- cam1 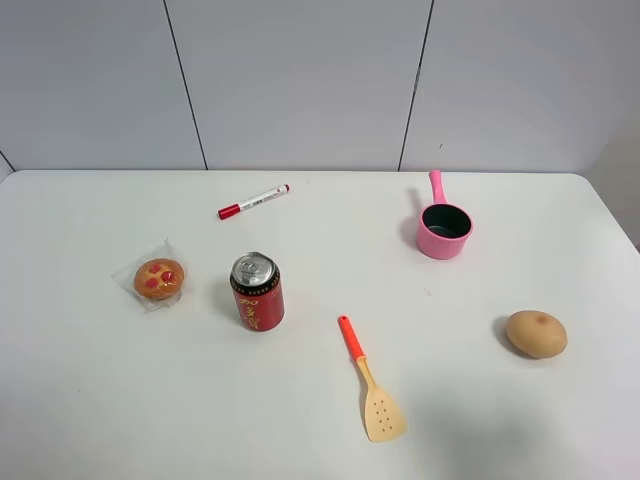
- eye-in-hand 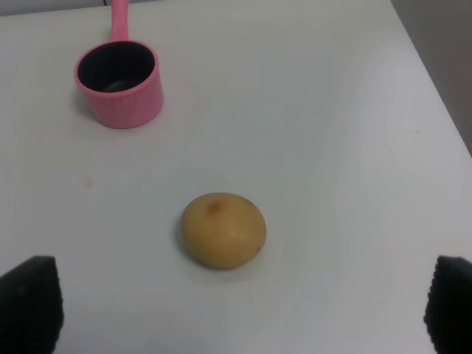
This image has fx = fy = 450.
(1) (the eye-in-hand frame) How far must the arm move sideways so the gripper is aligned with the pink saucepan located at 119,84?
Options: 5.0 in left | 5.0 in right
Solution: 5.0 in left
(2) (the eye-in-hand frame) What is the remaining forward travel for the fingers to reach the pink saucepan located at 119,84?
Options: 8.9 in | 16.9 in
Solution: 16.9 in
